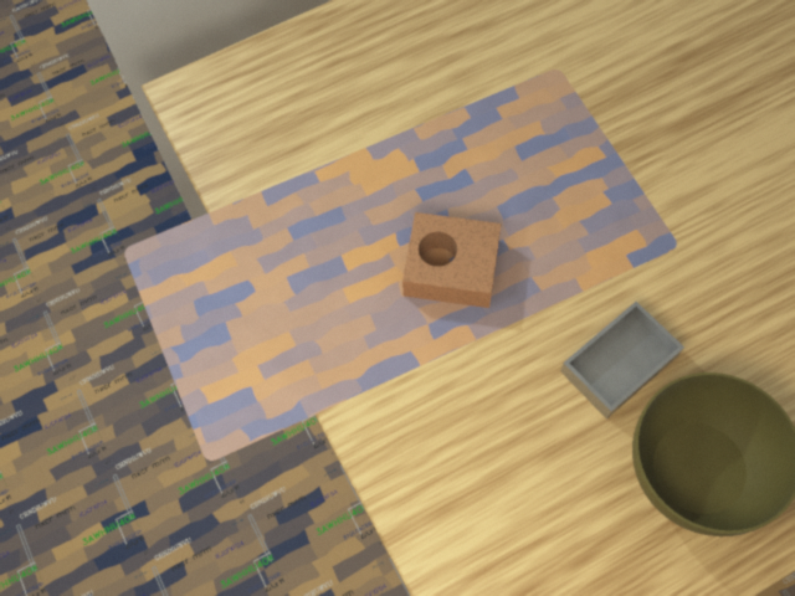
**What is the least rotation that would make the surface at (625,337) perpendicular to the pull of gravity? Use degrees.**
0

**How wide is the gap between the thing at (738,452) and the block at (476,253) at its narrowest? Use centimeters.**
18.3

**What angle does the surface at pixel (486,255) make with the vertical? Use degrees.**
90

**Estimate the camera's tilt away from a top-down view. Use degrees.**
24

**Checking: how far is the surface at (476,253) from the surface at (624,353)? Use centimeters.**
17.7

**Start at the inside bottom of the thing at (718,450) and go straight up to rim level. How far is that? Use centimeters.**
6.4

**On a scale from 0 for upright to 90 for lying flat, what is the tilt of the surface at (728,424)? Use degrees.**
44

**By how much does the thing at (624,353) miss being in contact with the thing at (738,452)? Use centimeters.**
2.5

